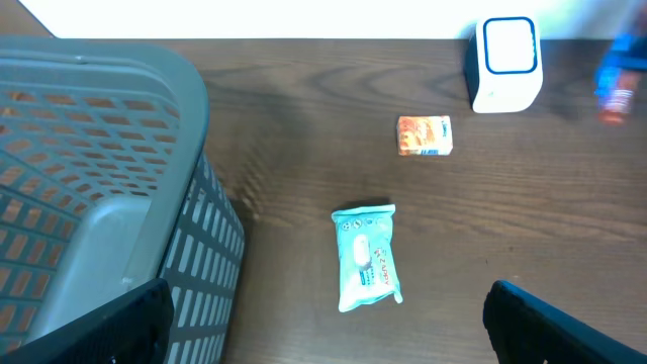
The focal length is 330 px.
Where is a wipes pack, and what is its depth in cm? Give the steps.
Position in the image: (369, 282)
Edges: (362, 207), (370, 303)
Span in pixels = √((370 − 362)² + (303 − 207)²) = 96 px
Real span ≈ 11.9 cm
Depth = focal length × real span ÷ span in pixels = 330 × 11.9 ÷ 96 = 40.9 cm
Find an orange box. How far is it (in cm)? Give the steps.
Position in the image: (423, 130)
Edges: (398, 136), (451, 135)
Span in pixels = √((451 − 398)² + (136 − 135)²) = 53 px
Real span ≈ 7.5 cm
Depth = focal length × real span ÷ span in pixels = 330 × 7.5 ÷ 53 = 46.7 cm
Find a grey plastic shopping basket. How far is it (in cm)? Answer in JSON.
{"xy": [117, 215], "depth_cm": 46.0}
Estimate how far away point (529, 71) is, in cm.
46.0
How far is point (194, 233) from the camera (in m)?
0.25
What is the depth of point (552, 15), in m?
0.53
